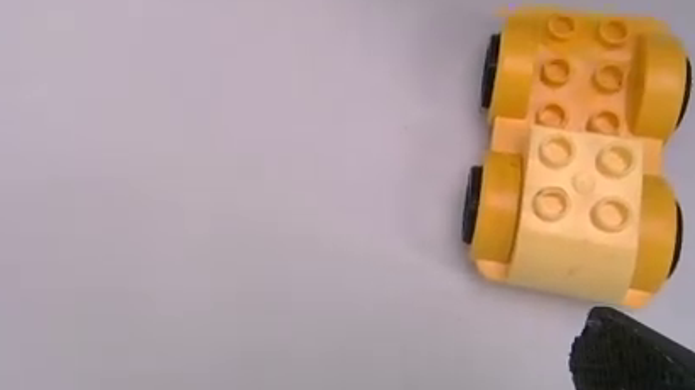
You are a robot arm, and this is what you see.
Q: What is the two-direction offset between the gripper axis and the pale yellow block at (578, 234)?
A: right: 9.4 centimetres, then down: 4.5 centimetres
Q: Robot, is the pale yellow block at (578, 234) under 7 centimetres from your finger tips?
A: no
